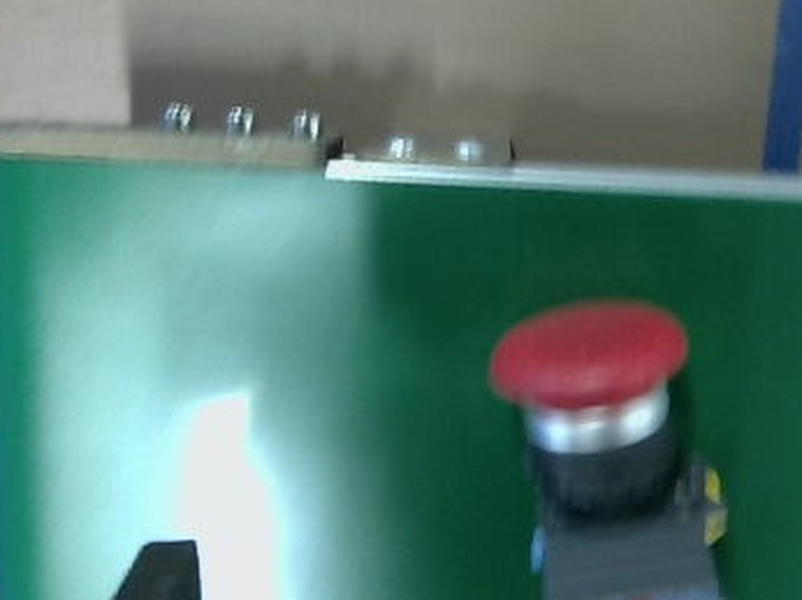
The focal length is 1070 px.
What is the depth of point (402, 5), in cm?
29.8
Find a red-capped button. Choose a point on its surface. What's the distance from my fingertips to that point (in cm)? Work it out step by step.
Where the fingertips would meet: pixel (539, 561), depth ≈ 16.0 cm
Red-capped button: pixel (585, 355), depth ≈ 23.1 cm
Forward = object depth − fingertip depth = 23.1 − 16.0 = 7.1 cm
Right of the fingertips ≈ 1.5 cm
Down from the fingertips ≈ -1.9 cm
Straight-line distance = √(forward² + right² + down²) = √(7.1² + 1.5² + (-1.9)²) = 7.5 cm
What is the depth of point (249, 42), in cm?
30.2
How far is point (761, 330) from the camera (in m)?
0.23
